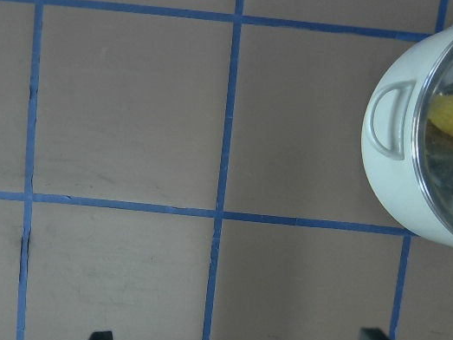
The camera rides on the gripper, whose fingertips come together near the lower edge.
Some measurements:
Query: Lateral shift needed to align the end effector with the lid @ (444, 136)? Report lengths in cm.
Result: right: 26 cm
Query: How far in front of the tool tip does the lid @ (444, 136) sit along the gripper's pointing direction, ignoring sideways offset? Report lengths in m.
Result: approximately 0.30 m
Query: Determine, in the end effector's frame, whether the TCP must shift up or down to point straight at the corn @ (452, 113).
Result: up
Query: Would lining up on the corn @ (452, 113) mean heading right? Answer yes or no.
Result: yes
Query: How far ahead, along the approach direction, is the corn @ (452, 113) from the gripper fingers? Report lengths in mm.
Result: approximately 255 mm
